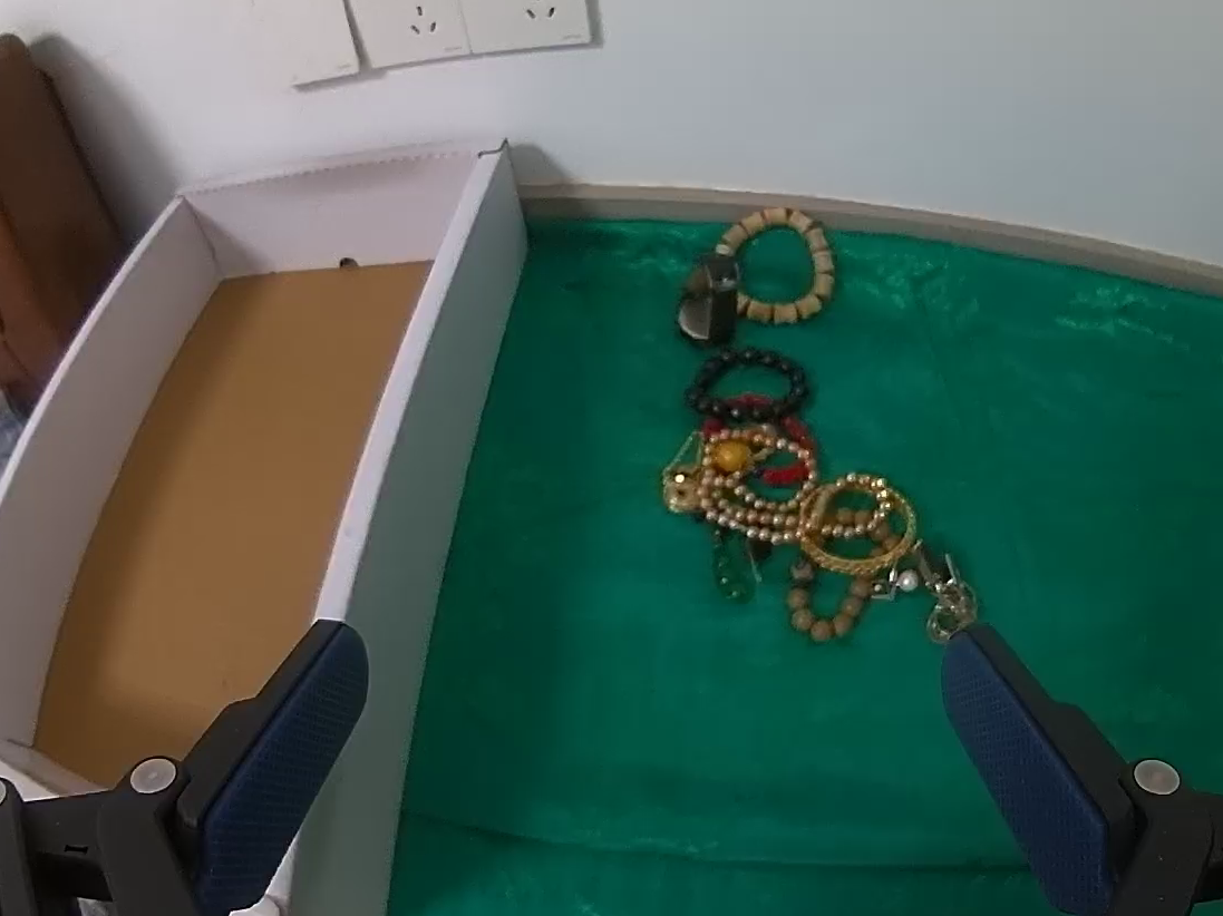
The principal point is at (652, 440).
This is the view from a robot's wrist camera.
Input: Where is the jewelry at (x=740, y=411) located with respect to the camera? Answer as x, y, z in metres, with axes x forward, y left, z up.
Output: (0.422, -0.055, 0.013)
